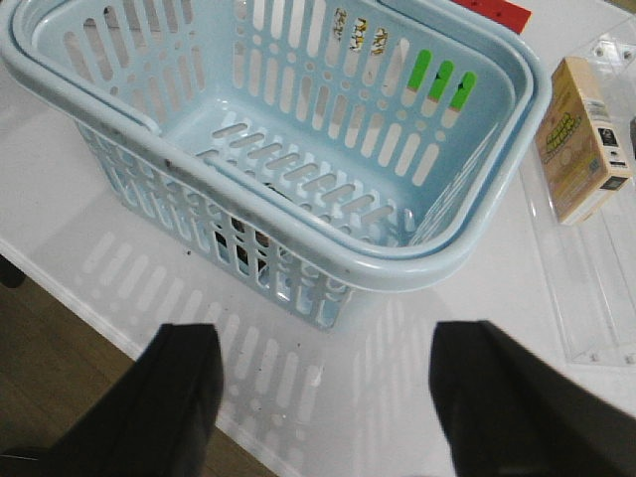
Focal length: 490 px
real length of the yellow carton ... 15.7 cm
